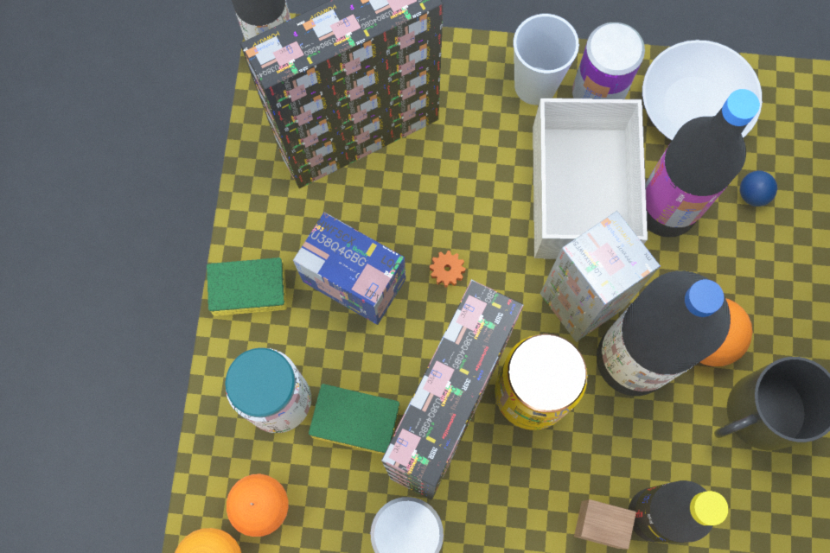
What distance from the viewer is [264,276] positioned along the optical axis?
118.1cm

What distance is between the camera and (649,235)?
4.010ft

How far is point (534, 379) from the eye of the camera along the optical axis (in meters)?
1.03

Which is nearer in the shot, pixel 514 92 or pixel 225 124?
pixel 514 92

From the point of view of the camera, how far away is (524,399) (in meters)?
1.03

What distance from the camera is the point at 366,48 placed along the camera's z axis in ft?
3.26

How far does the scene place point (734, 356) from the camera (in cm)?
112.9

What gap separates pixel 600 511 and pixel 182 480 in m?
0.47

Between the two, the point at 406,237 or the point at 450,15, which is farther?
the point at 450,15

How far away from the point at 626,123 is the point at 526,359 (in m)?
0.36

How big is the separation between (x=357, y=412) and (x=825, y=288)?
57.2cm

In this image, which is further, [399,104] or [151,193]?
[151,193]

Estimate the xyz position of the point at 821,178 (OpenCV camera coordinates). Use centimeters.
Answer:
(49.6, -12.0, 123.9)

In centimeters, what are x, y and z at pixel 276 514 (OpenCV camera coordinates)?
(-14.9, 25.6, 109.2)

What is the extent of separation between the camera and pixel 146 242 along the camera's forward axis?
6.078ft

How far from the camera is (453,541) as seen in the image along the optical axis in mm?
1134

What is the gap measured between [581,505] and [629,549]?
0.232ft
